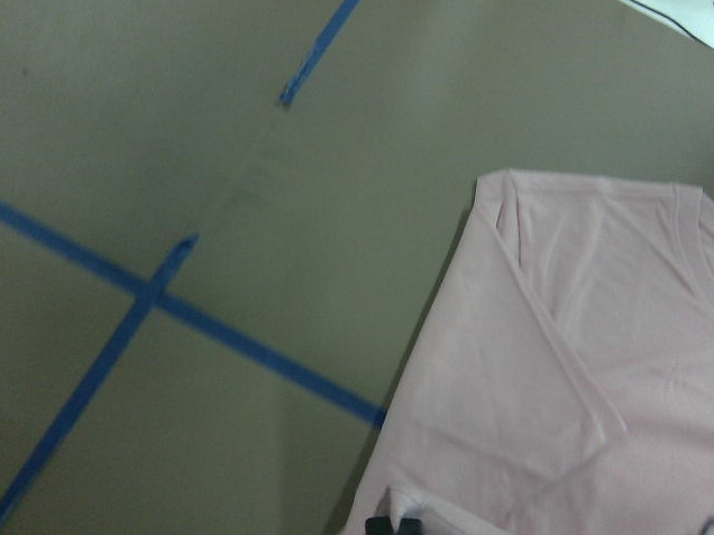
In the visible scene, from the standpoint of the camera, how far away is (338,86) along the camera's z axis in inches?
14.43

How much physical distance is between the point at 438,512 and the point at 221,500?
0.124m

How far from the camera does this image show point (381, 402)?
29.3 cm

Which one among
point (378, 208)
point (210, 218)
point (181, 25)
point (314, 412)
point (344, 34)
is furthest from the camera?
point (344, 34)

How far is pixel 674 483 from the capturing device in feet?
0.999

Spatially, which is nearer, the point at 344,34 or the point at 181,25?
the point at 181,25

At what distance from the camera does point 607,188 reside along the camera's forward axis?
37.6 cm

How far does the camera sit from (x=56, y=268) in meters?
0.287

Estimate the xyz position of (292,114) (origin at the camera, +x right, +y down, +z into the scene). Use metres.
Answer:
(-0.043, -0.103, 0.351)

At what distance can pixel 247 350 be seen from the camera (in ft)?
0.950

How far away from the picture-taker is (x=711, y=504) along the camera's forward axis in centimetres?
30.4

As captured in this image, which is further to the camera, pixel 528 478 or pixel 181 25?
pixel 181 25

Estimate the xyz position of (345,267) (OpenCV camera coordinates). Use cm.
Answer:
(-0.7, 0.0, 31.8)

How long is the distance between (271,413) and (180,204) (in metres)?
0.135

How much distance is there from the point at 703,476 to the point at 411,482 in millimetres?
181

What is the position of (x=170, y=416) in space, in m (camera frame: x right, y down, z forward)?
(-0.097, 0.077, 0.270)

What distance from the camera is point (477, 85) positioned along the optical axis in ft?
1.279

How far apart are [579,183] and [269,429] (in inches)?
10.62

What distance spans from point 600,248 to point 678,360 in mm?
87

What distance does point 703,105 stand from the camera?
425 millimetres

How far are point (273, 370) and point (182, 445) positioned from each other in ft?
0.194

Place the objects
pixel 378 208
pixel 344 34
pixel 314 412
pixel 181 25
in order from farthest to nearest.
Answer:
pixel 344 34, pixel 181 25, pixel 378 208, pixel 314 412

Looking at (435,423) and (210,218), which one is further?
(210,218)
